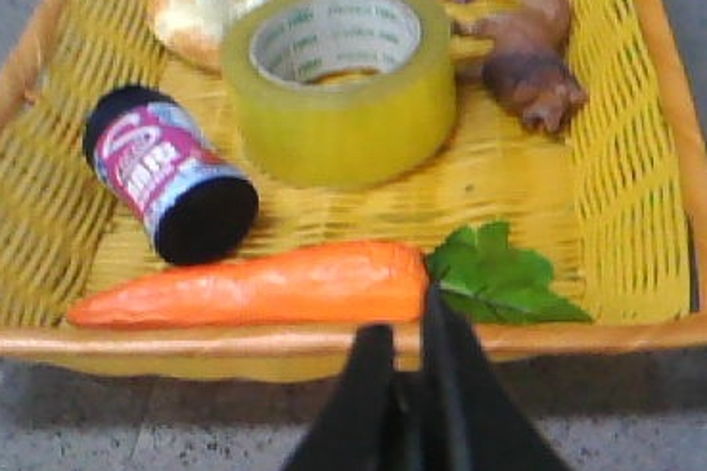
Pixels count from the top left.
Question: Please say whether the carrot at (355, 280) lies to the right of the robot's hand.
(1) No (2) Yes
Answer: (1)

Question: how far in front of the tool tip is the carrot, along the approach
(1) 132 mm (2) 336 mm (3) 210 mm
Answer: (3)

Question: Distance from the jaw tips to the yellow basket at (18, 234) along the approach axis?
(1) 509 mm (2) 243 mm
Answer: (2)

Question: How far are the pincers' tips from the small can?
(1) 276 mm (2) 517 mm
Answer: (1)

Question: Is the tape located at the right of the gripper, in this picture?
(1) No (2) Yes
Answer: (1)

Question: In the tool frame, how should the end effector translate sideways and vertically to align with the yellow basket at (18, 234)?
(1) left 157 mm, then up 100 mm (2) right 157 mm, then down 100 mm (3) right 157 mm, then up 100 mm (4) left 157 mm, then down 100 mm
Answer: (4)

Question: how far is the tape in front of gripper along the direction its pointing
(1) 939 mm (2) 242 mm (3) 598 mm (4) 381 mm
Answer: (4)

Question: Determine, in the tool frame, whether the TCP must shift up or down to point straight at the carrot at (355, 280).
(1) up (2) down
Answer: (2)

